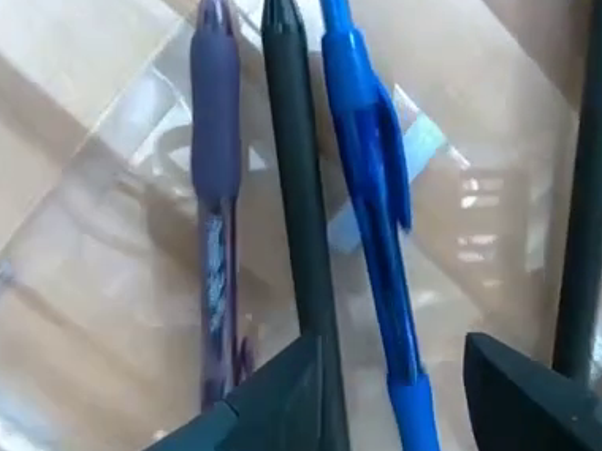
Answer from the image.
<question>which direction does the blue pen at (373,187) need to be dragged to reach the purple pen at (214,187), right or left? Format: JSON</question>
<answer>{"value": "left"}</answer>
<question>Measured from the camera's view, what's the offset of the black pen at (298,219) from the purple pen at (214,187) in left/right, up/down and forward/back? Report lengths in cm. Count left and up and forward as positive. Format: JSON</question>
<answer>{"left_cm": -2.0, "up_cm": -0.7, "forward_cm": 0.2}</answer>
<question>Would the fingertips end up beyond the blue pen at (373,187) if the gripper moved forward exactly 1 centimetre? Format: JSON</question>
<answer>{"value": false}</answer>
